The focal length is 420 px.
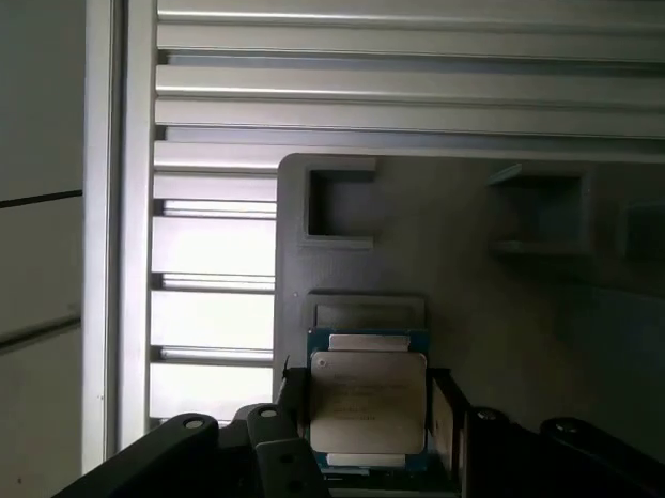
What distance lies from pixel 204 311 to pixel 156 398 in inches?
2.17

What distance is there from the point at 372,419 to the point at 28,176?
1260 millimetres

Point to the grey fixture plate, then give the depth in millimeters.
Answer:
[452, 260], 216 millimeters

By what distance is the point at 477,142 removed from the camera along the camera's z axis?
22.3cm

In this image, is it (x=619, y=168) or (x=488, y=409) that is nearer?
(x=488, y=409)

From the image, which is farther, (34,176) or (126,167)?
(34,176)

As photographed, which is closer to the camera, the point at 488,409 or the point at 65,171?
the point at 488,409

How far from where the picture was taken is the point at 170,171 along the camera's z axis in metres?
0.228

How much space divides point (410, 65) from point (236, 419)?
7.55 inches

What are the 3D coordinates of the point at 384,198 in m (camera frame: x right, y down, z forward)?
(0.027, -0.026, 0.217)

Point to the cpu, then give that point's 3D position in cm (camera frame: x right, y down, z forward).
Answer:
(369, 404), at (1.3, 5.7, 15.3)

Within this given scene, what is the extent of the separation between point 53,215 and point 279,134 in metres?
1.109

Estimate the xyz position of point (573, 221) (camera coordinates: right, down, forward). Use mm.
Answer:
(106, -12, 183)

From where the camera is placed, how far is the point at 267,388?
22.7 centimetres

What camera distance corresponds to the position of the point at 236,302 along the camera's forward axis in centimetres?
22.7

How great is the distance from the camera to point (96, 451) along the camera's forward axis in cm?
22.8

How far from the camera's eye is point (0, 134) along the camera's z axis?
109.1 cm

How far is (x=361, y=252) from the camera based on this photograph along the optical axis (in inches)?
8.54

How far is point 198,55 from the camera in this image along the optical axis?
225 millimetres
